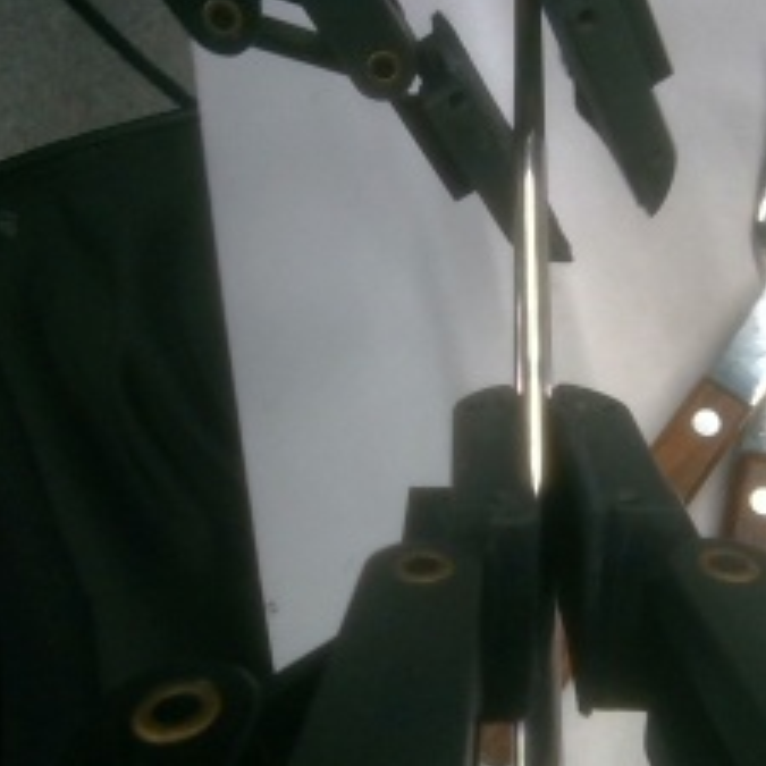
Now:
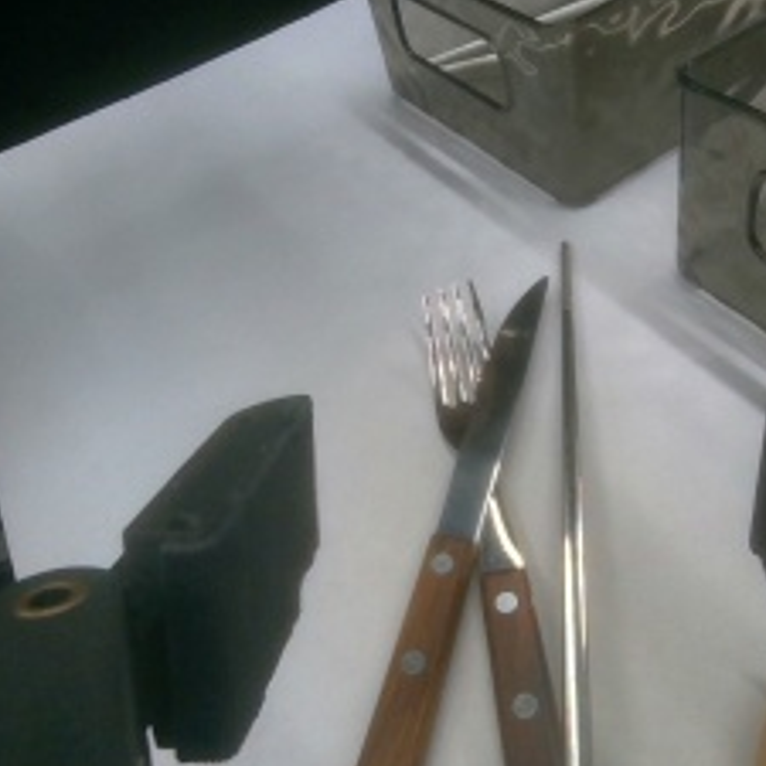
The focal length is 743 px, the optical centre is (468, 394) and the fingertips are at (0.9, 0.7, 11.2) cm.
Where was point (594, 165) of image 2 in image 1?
out of view
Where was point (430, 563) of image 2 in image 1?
[690, 415]
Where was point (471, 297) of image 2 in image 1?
out of view
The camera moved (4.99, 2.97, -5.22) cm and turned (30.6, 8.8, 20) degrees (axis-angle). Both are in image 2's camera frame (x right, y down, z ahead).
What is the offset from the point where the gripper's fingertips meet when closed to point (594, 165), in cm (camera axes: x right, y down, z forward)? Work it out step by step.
Same point in image 1: out of view, so can't triangulate
Depth ≈ 29.0 cm
Right of the camera = (x - centre x) × depth / focal length = (594 - 468) × 29.0 / 743 = 4.9 cm
Down from the camera = (y - centre y) × depth / focal length = (165 - 394) × 29.0 / 743 = -8.9 cm
Offset = (right, down, depth) - fingertips = (4.9, -8.9, 29.0) - (0.9, 0.7, 11.2) = (4.0, -9.6, 17.8) cm
Would closing now pinch that exact spot? no
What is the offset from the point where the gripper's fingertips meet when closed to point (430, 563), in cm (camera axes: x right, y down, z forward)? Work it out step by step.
Same point in image 1: (690, 415)
Lens distortion: small
Without the rotation = (690, 415) rotated by (-30.6, -8.8, -20) degrees = (661, 771)
Disparity in x = 661 - 430 = 231 px
Pixels from centre = 661 - 468 = 193 px
Depth = (focal length × move right - pixels from centre × move ahead) / disparity = (743 × 4.99 - 193 × (-5.22)) / 231 = (3707.57 - (-1007.46)) / 231 = 4715.03 / 231 = 20.4 cm
Right of the camera = (x - centre x) × depth / focal length = (430 - 468) × 20.4 / 743 = -1.0 cm
Down from the camera = (y - centre y) × depth / focal length = (563 - 394) × 20.4 / 743 = 4.6 cm
Offset = (right, down, depth) - fingertips = (-1.0, 4.6, 20.4) - (0.9, 0.7, 11.2) = (-1.9, 3.9, 9.2) cm
Would closing now pinch that exact spot? no
